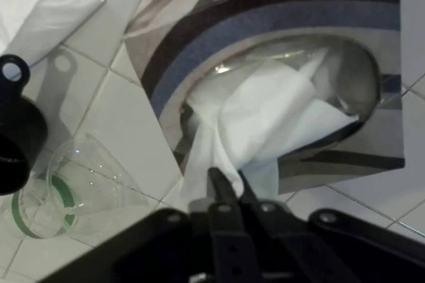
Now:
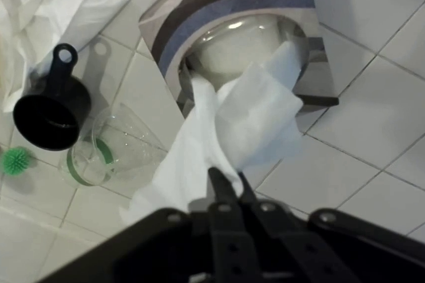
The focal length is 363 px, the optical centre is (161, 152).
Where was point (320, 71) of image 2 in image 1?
[390, 122]
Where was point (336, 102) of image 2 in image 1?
[401, 165]
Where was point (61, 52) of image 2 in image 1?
[6, 66]
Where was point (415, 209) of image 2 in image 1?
hidden
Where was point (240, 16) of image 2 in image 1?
[287, 36]
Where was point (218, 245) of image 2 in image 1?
on the gripper
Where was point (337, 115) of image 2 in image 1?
hidden
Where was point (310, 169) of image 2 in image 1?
hidden
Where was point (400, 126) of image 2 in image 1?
[422, 174]
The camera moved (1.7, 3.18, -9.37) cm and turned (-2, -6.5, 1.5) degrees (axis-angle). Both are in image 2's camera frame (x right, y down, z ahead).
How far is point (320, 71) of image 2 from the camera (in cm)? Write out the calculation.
In image 1: (390, 122)
Lens distortion: small
Corrected for the turn = (390, 122) rotated by (2, 6.5, -1.5) degrees = (452, 99)
Parallax in x = 452 - 320 = 132 px
Pixels from centre = 452 - 161 = 291 px
Depth = (focal length * move right - pixels from centre * move ahead) / parallax = (363 * 1.7 - 291 * (-9.37)) / 132 = (617.1 - (-2726.67)) / 132 = 3343.77 / 132 = 25.3 cm
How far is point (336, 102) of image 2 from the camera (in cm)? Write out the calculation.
In image 1: (401, 165)
Lens distortion: small
Corrected for the turn = (401, 165) rotated by (2, 6.5, -1.5) degrees = (465, 145)
Parallax in x = 465 - 336 = 129 px
Pixels from centre = 465 - 161 = 304 px
Depth = (focal length * move right - pixels from centre * move ahead) / parallax = (363 * 1.7 - 304 * (-9.37)) / 129 = (617.1 - (-2848.48)) / 129 = 3465.58 / 129 = 26.9 cm
